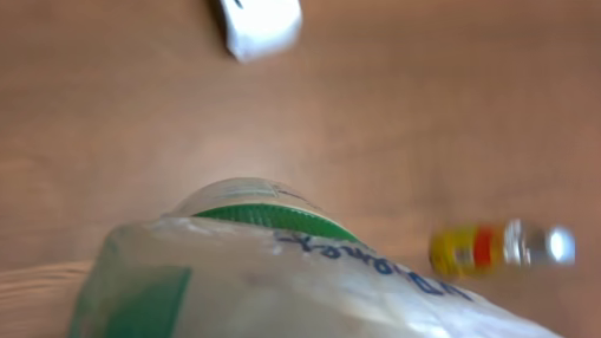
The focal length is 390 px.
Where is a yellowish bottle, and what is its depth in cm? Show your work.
Pixel: (472, 249)
Opposite edges: (430, 258), (572, 237)
Apparent size = √((572 − 430)² + (258 − 237)²) = 144 px
Actual size ≈ 16.2 cm
Distance = focal length × actual size ÷ apparent size = 390 × 16.2 ÷ 144 = 43.9 cm
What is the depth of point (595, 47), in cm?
62.8
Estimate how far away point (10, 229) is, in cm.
41.1
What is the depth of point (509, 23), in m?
0.600
